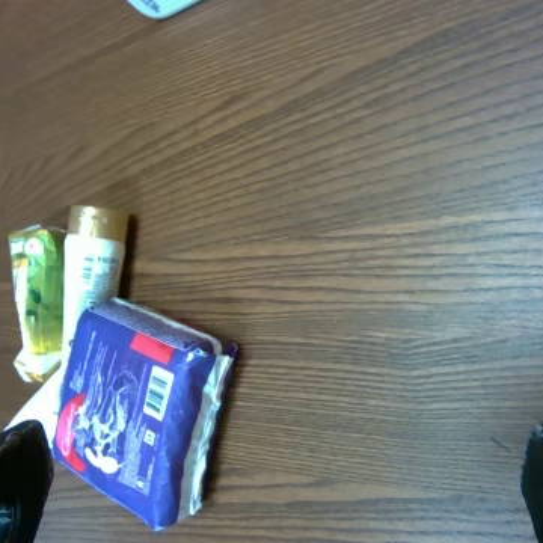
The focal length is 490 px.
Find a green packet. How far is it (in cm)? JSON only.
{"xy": [38, 240], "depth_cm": 42.4}
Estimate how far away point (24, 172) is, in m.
0.516
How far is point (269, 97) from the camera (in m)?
0.368
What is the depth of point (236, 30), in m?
0.389
